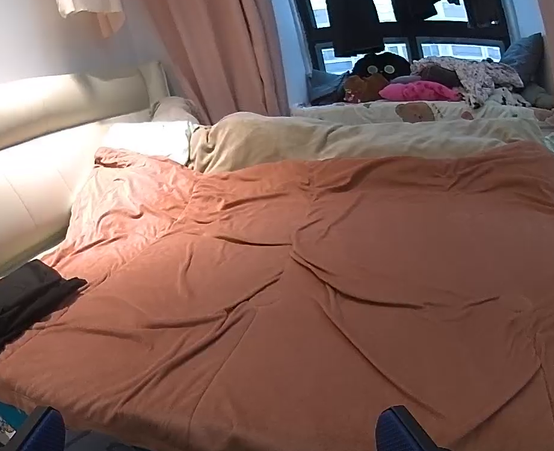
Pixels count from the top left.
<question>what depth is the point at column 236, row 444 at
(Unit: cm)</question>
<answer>Roughly 29.5 centimeters.</answer>
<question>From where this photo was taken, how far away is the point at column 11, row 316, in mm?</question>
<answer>Close to 524 millimeters.</answer>
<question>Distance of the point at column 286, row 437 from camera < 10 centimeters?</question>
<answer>Nope</answer>
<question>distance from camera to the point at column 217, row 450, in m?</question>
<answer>Close to 0.296 meters.</answer>
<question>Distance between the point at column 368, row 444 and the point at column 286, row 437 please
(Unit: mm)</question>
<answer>Estimated: 76 millimeters.</answer>
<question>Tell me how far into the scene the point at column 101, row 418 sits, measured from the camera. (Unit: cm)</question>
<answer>That's 34.1 centimeters.</answer>
